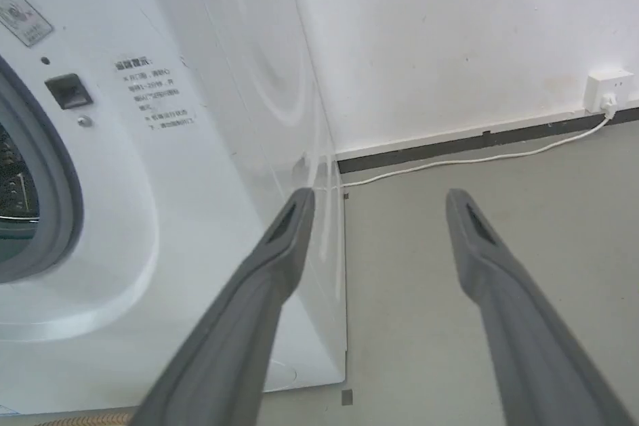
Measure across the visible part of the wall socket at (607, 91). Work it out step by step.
Physical size ~ 11.0 cm
Edges: (585, 91), (630, 91)
Size in pixels = 630 - 585 = 45 px
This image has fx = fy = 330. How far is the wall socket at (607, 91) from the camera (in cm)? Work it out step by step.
Distance = focal length * physical size / size in pixels = 330 * 11.0 / 45 = 80.7 cm
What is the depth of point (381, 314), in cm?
57.0
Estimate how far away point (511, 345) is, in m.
0.064
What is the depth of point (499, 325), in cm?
6.9
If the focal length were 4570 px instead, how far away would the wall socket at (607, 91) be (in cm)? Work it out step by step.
Distance = focal length * physical size / size in pixels = 4570 * 11.0 / 45 = 1117.1 cm
